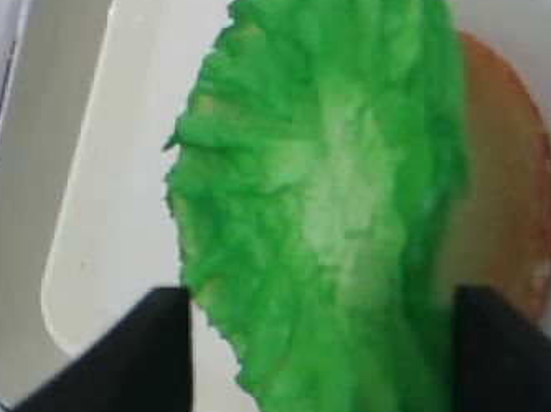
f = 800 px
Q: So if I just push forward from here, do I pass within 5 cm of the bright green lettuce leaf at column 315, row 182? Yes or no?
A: Yes
